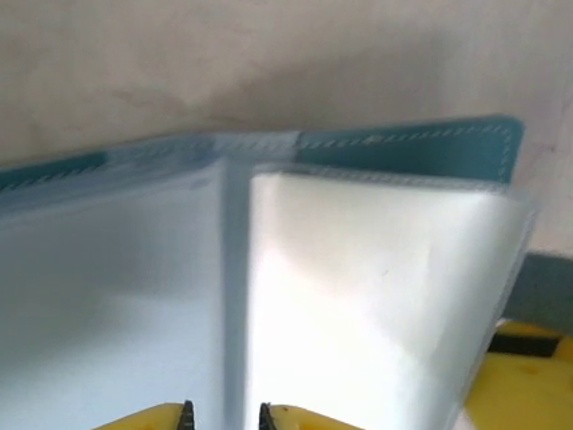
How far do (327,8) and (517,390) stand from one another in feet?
0.34

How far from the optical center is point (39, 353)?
0.298 ft

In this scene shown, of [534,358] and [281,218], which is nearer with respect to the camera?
[281,218]

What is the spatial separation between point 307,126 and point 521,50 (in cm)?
9.4

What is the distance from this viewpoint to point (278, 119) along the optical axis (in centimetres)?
13.0

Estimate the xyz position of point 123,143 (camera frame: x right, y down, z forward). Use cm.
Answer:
(-3.4, -1.5, 10.6)

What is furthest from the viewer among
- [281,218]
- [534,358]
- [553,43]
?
[553,43]

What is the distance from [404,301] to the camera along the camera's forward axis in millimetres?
121

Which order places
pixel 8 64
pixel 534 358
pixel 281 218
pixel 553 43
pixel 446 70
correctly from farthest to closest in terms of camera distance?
pixel 553 43
pixel 446 70
pixel 534 358
pixel 281 218
pixel 8 64

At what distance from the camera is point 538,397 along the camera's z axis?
0.414 ft

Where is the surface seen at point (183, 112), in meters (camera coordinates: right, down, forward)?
(-0.022, -0.022, 0.113)

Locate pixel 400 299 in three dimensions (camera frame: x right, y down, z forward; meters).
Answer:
(0.025, 0.019, 0.121)

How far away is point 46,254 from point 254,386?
65mm

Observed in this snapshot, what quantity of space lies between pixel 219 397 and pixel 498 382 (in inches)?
2.74

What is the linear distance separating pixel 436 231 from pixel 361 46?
0.180ft

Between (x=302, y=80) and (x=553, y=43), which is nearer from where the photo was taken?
(x=302, y=80)

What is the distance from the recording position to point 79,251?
89mm

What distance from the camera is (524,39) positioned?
0.19 meters

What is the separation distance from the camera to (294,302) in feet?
0.39

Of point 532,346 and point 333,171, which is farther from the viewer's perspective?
point 532,346

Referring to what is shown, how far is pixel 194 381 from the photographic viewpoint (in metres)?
0.12

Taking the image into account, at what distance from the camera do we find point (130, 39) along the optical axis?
0.10 meters

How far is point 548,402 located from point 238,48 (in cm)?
10.6
